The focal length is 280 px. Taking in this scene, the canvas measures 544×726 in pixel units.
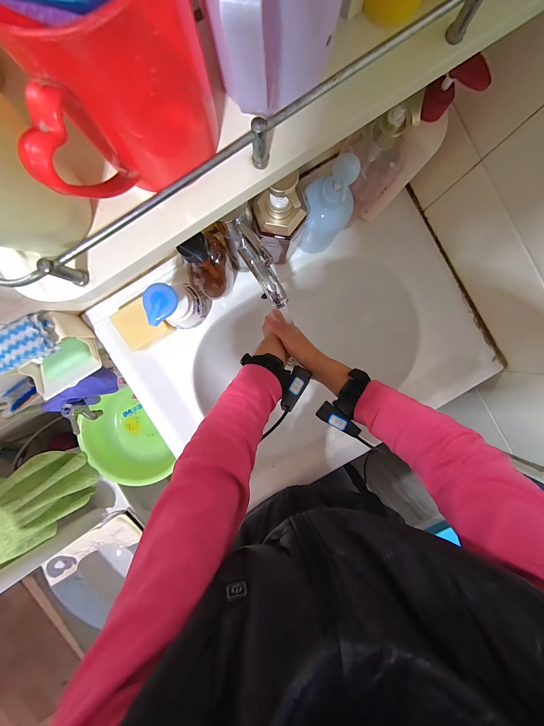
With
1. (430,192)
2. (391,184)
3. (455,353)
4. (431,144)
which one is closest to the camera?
(431,144)

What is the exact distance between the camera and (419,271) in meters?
0.512

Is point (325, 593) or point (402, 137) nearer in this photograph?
point (325, 593)

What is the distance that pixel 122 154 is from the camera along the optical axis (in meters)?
0.156

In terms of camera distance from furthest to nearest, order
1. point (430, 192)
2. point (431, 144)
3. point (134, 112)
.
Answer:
point (430, 192), point (431, 144), point (134, 112)

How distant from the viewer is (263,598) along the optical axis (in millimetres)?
197

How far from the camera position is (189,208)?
193 millimetres

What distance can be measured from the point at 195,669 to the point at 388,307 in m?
0.551

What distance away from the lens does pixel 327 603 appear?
8.16 inches

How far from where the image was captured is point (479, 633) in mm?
165

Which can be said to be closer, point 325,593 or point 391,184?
point 325,593

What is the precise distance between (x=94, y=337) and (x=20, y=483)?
49.7 centimetres

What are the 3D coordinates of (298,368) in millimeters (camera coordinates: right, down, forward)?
(42, 9, 448)

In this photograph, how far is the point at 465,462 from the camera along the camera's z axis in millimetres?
311

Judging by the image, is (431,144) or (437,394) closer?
(431,144)

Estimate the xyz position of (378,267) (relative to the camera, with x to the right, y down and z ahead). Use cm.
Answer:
(20.3, -18.3, 53.4)

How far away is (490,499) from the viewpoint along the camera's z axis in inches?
10.52

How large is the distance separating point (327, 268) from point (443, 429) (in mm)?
365

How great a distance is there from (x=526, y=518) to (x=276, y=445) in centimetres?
39.0

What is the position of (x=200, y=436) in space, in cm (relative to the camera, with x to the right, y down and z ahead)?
(-8.4, 8.7, 32.9)

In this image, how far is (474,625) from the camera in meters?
0.169

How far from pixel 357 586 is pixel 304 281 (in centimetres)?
49.5

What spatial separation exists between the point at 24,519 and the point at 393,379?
88.9cm
